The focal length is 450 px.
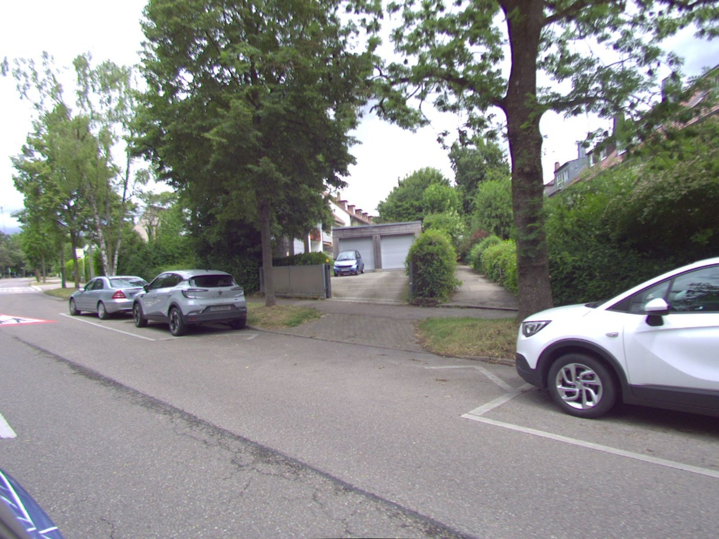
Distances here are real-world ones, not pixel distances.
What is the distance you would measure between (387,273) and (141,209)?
20153 mm

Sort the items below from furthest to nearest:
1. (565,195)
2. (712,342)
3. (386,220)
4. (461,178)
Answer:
(461,178), (565,195), (386,220), (712,342)

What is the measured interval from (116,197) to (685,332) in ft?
99.8

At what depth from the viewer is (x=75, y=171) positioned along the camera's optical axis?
85.4 ft

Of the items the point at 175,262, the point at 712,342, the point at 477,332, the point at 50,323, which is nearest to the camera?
the point at 712,342

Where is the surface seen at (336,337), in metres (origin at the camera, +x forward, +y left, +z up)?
(10.29, 0.52, -1.50)

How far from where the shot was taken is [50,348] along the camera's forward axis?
960cm

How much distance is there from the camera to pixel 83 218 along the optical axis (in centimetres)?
3114

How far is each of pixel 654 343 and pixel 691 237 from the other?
7.81m

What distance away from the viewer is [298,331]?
11.4 meters

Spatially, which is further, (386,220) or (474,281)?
(386,220)

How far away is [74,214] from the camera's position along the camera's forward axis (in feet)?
111

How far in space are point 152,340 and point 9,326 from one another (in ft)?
23.4

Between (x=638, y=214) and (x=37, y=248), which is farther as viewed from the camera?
(x=37, y=248)

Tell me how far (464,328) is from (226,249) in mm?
13726

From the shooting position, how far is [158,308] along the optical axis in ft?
37.9

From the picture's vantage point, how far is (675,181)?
8.77 metres

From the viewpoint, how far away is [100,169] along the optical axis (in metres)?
26.1

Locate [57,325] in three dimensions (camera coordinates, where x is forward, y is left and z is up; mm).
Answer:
(14183, 9416, -1718)

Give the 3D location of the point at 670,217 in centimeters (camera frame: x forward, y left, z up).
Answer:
(970, -682, 111)

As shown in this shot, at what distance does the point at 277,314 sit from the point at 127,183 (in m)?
18.6

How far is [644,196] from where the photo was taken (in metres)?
9.13
